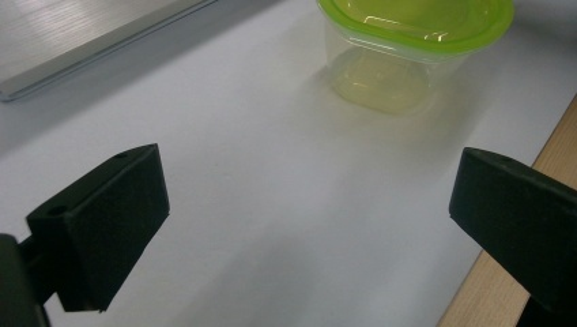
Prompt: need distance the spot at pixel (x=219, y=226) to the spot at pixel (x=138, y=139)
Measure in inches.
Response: 3 in

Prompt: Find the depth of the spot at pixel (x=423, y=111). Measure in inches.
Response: 8 in

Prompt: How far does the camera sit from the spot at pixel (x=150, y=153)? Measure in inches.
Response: 3 in

